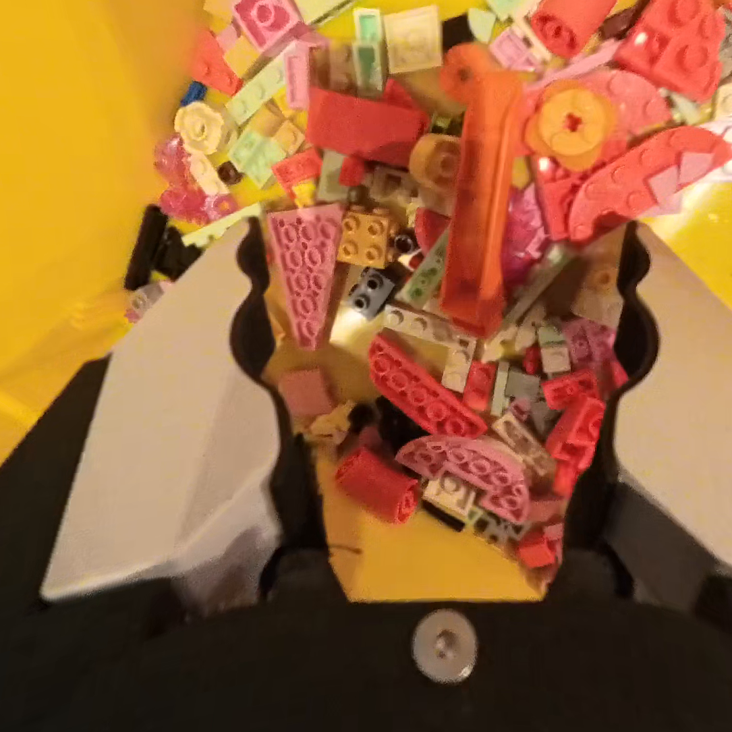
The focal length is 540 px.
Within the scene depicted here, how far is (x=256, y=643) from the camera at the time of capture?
0.057 m

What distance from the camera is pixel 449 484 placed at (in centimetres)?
19.1

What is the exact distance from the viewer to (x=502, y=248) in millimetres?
150

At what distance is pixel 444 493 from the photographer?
0.190 metres

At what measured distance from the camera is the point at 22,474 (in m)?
0.081

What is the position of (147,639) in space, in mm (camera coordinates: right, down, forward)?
(-20, 26, 64)

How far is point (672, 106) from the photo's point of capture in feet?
0.399

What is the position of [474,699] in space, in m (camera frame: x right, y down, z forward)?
(0.010, 0.028, 0.051)

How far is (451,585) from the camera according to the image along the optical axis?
7.30 inches

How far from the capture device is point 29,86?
13.6cm

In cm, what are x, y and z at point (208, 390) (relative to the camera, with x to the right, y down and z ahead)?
(-2.2, 0.3, 8.8)

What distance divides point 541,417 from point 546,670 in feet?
0.425

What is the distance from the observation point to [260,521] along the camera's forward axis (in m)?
0.074
